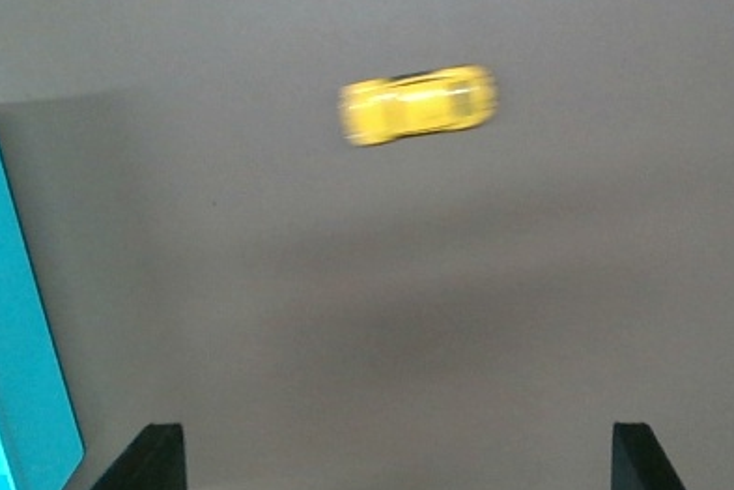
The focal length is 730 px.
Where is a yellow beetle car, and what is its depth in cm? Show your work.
Pixel: (451, 98)
Endpoints: (340, 117), (495, 91)
Size in the image = √((495 - 340)² + (117 - 91)²) = 157 px
Physical size ≈ 12.1 cm
Distance = focal length × physical size / size in the image = 730 × 12.1 / 157 = 56.3 cm
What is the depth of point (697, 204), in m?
0.57
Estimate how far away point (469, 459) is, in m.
0.60
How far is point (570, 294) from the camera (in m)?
0.58
